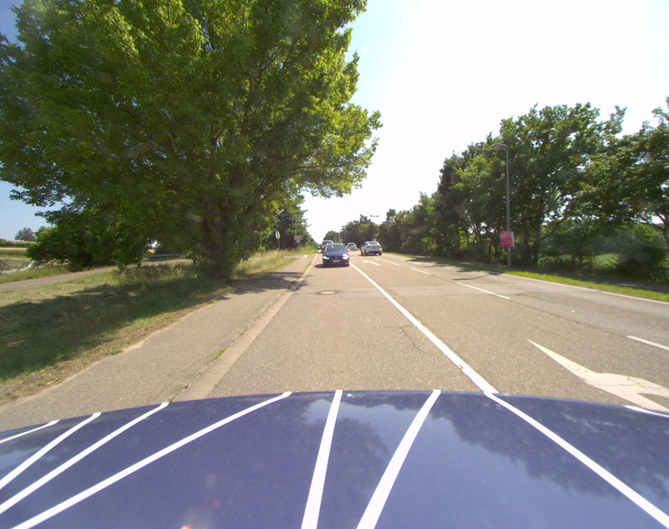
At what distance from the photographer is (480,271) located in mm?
14813

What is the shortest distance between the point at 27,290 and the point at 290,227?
3591 cm

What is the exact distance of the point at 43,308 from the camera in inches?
545

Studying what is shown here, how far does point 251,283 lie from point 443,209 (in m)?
23.6

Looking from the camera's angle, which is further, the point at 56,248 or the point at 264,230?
the point at 56,248

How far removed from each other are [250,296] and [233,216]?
4.43 m

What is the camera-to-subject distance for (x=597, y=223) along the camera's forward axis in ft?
59.2

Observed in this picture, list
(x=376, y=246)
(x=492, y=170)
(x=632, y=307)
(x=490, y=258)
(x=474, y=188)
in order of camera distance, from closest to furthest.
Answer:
(x=632, y=307) < (x=492, y=170) < (x=474, y=188) < (x=490, y=258) < (x=376, y=246)

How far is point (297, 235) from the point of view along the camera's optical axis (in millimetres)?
43950

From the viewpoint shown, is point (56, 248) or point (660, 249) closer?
point (660, 249)

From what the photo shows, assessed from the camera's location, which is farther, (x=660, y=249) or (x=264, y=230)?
(x=264, y=230)

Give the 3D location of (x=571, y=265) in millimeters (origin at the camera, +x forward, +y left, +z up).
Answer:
(16750, -13899, -54)

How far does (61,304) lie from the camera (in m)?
14.4

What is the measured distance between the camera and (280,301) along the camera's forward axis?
8798 millimetres

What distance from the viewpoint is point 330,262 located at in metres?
18.6

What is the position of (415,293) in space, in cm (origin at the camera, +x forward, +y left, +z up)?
(936, -263, -92)

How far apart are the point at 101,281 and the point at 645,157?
31083 millimetres

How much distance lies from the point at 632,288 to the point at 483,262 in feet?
47.0

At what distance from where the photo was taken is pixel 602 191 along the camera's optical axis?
13238mm

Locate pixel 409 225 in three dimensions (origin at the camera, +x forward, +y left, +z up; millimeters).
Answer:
(48254, -12697, 6627)

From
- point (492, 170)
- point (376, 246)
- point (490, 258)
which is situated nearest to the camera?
point (492, 170)

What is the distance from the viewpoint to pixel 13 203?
944 cm

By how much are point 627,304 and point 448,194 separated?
819 inches
